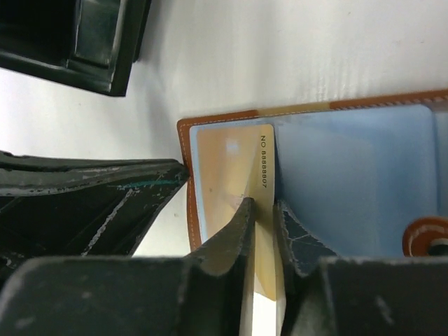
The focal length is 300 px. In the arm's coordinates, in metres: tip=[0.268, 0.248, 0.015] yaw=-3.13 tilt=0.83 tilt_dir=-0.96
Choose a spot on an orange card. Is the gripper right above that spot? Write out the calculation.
Orange card: pixel (228, 176)
Going straight down, the gripper lands at: (264, 203)
Error right in the image ≈ -0.025 m
Error up in the image ≈ 0.009 m
Image right, in the arm's axes = (cos(yaw), sin(yaw)) = (cos(-3.13), sin(-3.13)) = (-1.000, -0.012)
Image up, in the arm's axes = (-sin(yaw), cos(yaw)) = (0.012, -1.000)
Move = error right × image right + error up × image up = -0.025 × (-1.000, -0.012) + 0.009 × (0.012, -1.000) = (0.025, -0.009) m
New position = tip + move = (0.268, 0.248) + (0.025, -0.009) = (0.293, 0.239) m
Length of the move = √(0.025² + (-0.009)²) = 0.027 m
Lined up (within 0.02 m)? 0.027 ≥ 0.02, so no
